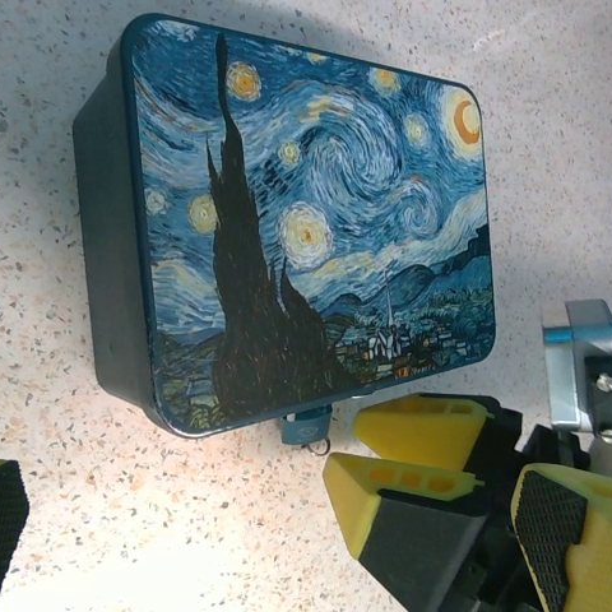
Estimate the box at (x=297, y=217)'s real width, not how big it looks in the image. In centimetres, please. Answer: 12.8 centimetres
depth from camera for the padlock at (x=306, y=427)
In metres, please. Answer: 0.241 metres
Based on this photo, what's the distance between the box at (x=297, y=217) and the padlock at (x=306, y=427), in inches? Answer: 4.5 inches
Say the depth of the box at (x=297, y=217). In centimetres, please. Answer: 17.4 centimetres
